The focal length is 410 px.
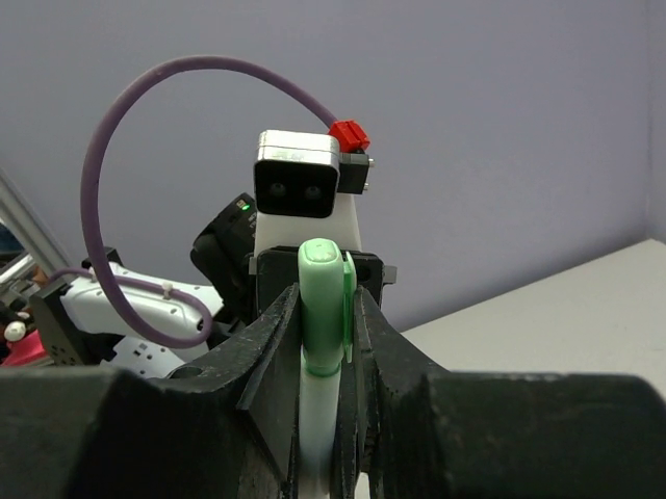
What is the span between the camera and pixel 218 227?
27.9 cm

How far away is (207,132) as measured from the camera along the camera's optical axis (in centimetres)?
62.0

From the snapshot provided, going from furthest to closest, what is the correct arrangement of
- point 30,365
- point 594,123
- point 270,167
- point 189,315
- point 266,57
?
point 30,365 → point 594,123 → point 266,57 → point 189,315 → point 270,167

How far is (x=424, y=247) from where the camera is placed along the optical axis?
2.457ft

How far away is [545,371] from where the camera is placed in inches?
23.93

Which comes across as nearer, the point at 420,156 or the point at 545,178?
the point at 420,156

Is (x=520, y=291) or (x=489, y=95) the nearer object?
(x=489, y=95)

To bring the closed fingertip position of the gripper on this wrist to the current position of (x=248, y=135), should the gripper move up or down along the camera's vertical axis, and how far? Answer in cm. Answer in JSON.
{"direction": "up", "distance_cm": 19.1}

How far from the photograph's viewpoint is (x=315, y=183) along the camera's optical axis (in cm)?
20.4

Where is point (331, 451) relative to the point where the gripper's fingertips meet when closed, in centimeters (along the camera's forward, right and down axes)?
(0.8, 0.1, 6.1)

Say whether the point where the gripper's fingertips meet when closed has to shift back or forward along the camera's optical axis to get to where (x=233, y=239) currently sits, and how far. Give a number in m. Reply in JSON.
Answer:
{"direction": "forward", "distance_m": 0.131}

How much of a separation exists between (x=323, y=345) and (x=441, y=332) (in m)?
0.658

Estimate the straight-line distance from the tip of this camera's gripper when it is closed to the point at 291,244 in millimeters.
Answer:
81

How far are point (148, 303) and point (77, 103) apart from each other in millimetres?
391

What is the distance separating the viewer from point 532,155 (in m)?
0.704

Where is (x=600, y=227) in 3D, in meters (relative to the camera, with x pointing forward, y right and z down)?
(0.783, 0.501, -0.039)

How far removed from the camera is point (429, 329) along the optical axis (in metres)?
0.773

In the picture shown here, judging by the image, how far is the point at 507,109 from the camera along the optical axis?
0.666 meters

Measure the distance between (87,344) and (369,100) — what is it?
499mm

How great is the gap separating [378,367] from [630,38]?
809 mm

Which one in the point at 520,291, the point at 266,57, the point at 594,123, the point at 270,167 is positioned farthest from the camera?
the point at 520,291

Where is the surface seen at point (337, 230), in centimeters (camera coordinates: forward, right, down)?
(22.6, -0.2, -1.0)

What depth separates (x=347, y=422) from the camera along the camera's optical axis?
170 millimetres

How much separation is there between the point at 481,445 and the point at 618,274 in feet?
2.781

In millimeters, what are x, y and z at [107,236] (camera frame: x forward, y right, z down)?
(666, -383, -18)

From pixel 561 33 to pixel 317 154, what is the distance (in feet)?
2.060

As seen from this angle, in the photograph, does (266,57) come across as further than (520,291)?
No
